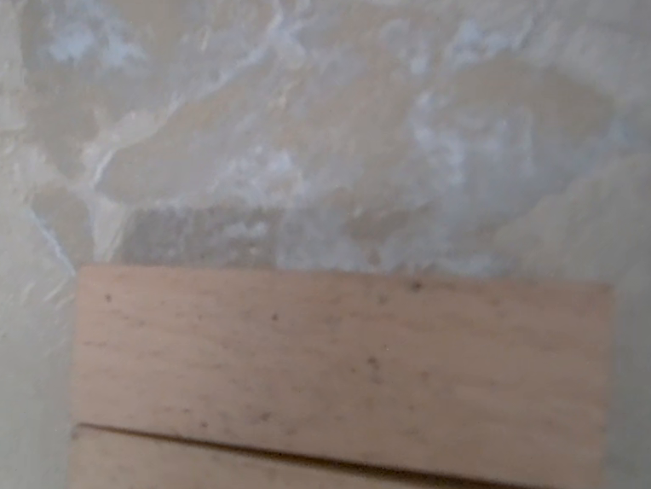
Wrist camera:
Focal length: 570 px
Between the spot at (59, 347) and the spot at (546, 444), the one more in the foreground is the spot at (546, 444).
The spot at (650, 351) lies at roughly 9.1 centimetres from the camera.
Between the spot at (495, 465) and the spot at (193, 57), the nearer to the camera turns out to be the spot at (495, 465).
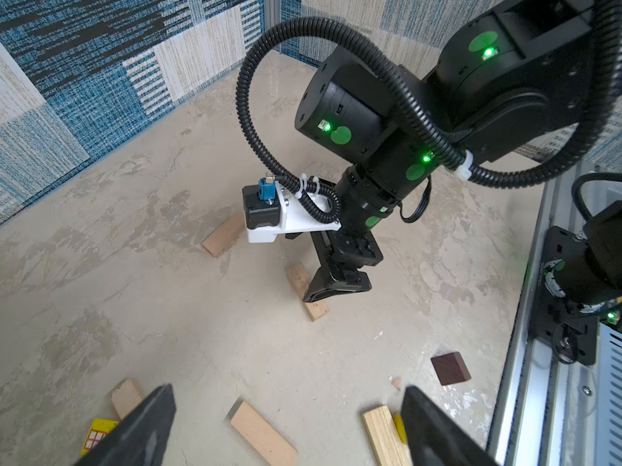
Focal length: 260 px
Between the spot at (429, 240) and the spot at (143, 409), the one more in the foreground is the spot at (143, 409).
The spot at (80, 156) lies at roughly 45.9 centimetres from the camera.
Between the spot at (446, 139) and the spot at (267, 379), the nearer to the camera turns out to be the spot at (446, 139).
